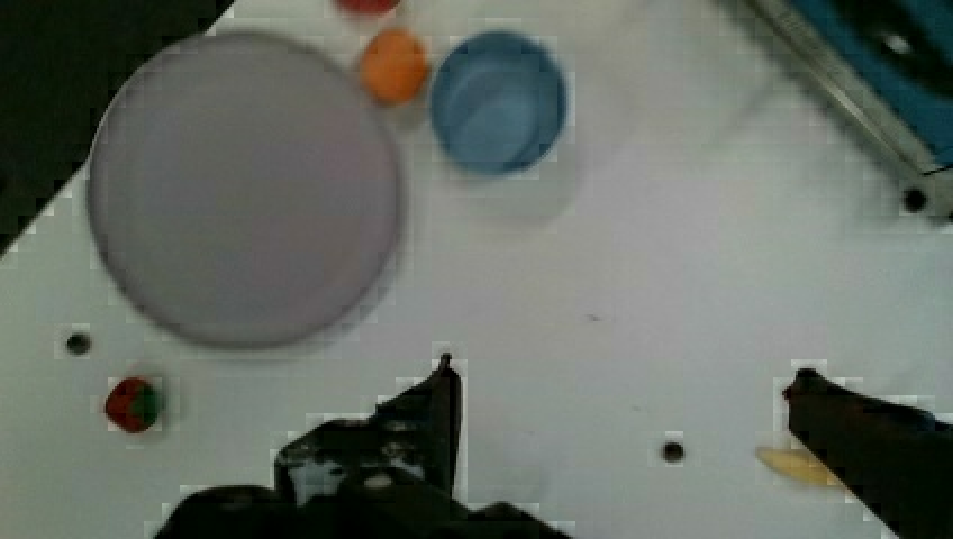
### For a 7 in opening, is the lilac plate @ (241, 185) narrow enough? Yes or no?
no

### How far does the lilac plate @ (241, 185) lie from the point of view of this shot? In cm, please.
The lilac plate @ (241, 185) sits about 53.3 cm away.

